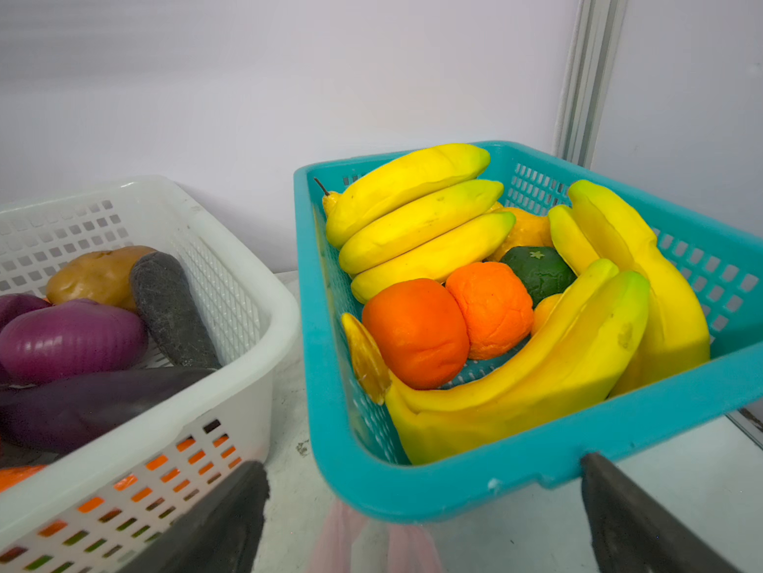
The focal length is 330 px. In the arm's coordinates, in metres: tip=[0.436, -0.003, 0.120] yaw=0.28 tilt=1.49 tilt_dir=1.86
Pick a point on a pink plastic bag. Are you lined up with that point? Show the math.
Pink plastic bag: at (416, 571)
Spot straight below the gripper: (414, 474)
Gap right in the image ≈ -0.005 m
Gap up in the image ≈ 0.015 m, after correcting for the viewing angle (in raw pixels, the point is below the landing spot)
Image right, in the arm's axes = (cos(yaw), sin(yaw)) = (cos(0.28), sin(0.28)) = (0.961, 0.276)
Image up, in the arm's axes = (-sin(yaw), cos(yaw)) = (-0.276, 0.961)
Move = gap right × image right + gap up × image up = -0.005 × (0.961, 0.276) + 0.015 × (-0.276, 0.961) = (-0.009, 0.013) m
Target = tip + move = (0.436, -0.003) + (-0.009, 0.013) = (0.427, 0.010) m
Length of the move = √((-0.009)² + 0.013²) = 0.016 m
Lined up (within 0.02 m)? 0.016 < 0.02, so yes
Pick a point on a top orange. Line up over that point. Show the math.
Top orange: at (484, 285)
Spot straight below the gripper: (414, 474)
Gap right in the image ≈ 0.047 m
Gap up in the image ≈ 0.143 m
Image right, in the arm's axes = (cos(yaw), sin(yaw)) = (cos(0.28), sin(0.28)) = (0.961, 0.276)
Image up, in the arm's axes = (-sin(yaw), cos(yaw)) = (-0.276, 0.961)
Move = gap right × image right + gap up × image up = 0.047 × (0.961, 0.276) + 0.143 × (-0.276, 0.961) = (0.006, 0.150) m
Target = tip + move = (0.436, -0.003) + (0.006, 0.150) = (0.442, 0.147) m
Length of the move = √(0.006² + 0.150²) = 0.150 m
Lined up before moving (within 0.02 m)? 0.150 ≥ 0.02, so no
